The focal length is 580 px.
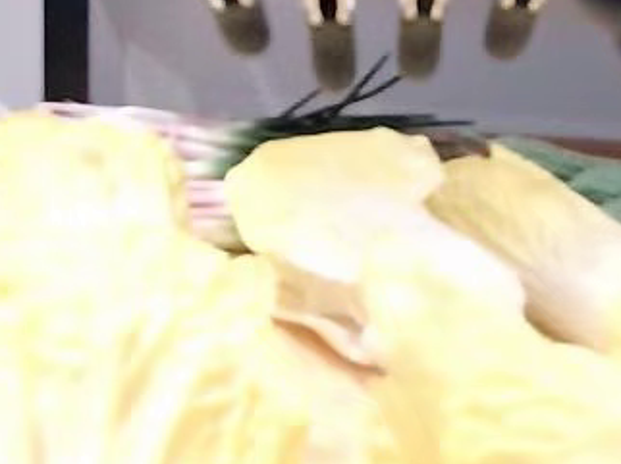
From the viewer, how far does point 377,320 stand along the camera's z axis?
0.137 meters

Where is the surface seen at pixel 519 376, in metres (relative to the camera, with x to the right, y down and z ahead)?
(0.041, 0.028, 0.112)

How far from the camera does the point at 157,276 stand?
13.3 cm

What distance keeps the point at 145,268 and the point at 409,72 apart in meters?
0.119

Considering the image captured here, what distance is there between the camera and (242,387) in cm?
10.8

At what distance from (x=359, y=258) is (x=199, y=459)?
3.23 inches

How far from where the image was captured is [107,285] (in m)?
0.128

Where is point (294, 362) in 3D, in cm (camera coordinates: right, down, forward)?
(-0.3, 3.1, 14.3)

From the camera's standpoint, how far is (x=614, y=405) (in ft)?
0.330

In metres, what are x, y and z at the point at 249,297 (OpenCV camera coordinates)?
(-0.013, 0.014, 0.135)

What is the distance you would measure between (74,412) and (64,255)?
4.0 centimetres

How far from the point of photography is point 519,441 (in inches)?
3.73

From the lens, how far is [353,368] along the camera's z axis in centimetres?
13.6

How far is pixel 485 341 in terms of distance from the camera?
0.123 meters

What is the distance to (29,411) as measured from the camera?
0.101 meters
